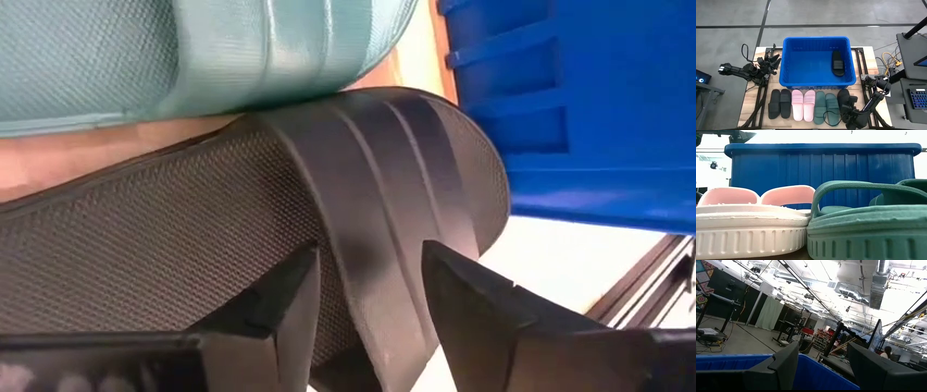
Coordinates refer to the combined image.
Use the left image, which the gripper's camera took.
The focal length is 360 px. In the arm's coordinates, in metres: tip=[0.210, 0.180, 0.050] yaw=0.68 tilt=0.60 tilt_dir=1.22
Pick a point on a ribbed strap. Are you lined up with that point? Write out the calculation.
Ribbed strap: at (374, 207)
Going straight down, the gripper lands at: (374, 254)
Offset right in the image ≈ 0.002 m
Offset up in the image ≈ 0.015 m
Image right, in the arm's axes = (cos(yaw), sin(yaw)) = (cos(0.68), sin(0.68)) = (0.778, 0.629)
Image up, in the arm's axes = (-sin(yaw), cos(yaw)) = (-0.629, 0.778)
Move = offset right * image right + offset up * image up = 0.002 * (0.778, 0.629) + 0.015 * (-0.629, 0.778) = (-0.008, 0.013) m
New position = tip + move = (0.210, 0.180) + (-0.008, 0.013) = (0.202, 0.193) m
Distance to move = sqrt((-0.008)^2 + 0.013^2) = 0.015 m
Lined up (within 0.02 m)? 0.015 < 0.02, so yes
